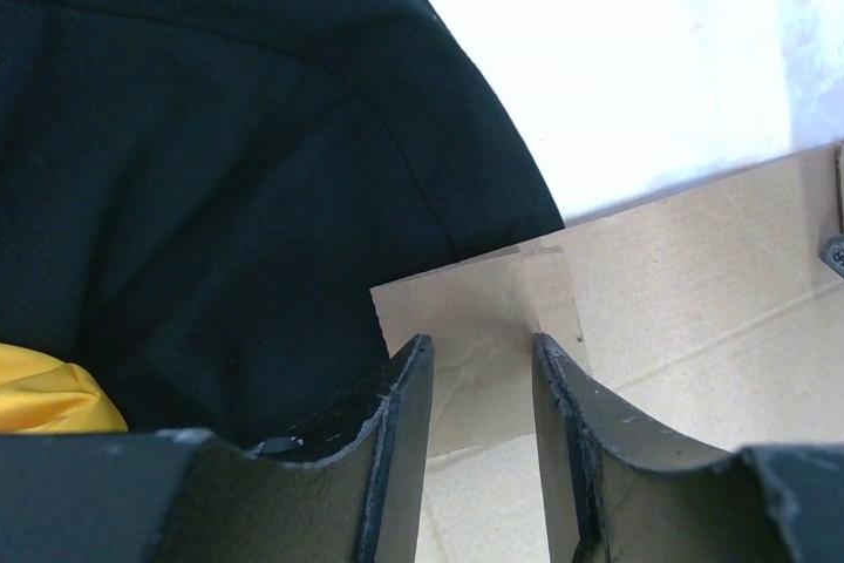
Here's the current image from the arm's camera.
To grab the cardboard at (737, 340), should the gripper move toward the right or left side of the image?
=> right
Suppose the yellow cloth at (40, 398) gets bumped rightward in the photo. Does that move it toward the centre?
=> yes
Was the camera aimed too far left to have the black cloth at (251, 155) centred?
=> no
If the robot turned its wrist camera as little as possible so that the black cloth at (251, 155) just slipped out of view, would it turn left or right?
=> right
